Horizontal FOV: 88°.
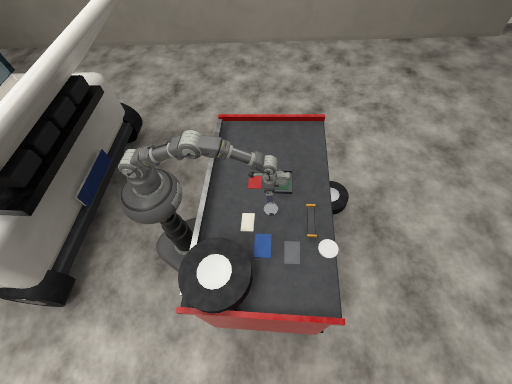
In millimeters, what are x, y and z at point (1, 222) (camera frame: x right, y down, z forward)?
(-1581, 189, 1650)

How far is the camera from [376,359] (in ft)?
6.04

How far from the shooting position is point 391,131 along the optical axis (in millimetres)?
2971

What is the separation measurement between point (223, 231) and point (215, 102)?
2453 mm

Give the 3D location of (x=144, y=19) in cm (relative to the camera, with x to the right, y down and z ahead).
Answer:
(-167.8, -259.6, 399.8)

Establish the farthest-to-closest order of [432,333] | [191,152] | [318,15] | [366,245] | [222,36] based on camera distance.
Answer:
[222,36], [318,15], [366,245], [432,333], [191,152]

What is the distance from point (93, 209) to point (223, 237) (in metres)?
1.56

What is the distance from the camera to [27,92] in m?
1.02

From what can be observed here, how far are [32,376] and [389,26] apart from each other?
17.975 feet

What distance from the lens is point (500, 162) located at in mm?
2654

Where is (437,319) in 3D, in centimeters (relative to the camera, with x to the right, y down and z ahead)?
(133.0, 93.4, 194.7)

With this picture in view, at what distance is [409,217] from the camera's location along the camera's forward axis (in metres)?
2.40

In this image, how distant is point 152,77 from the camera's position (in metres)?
3.82

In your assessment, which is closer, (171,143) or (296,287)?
(171,143)

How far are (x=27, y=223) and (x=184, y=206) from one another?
1175 millimetres

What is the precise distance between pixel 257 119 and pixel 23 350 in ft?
8.08

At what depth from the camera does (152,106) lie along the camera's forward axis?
347.2cm

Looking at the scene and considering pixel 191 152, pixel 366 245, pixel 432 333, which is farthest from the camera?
pixel 366 245

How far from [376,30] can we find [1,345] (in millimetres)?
5460

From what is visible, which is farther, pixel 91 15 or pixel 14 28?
pixel 14 28

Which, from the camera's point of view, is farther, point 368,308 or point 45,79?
point 368,308

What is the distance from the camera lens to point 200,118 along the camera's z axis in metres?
3.29

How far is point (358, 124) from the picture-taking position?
3061 mm
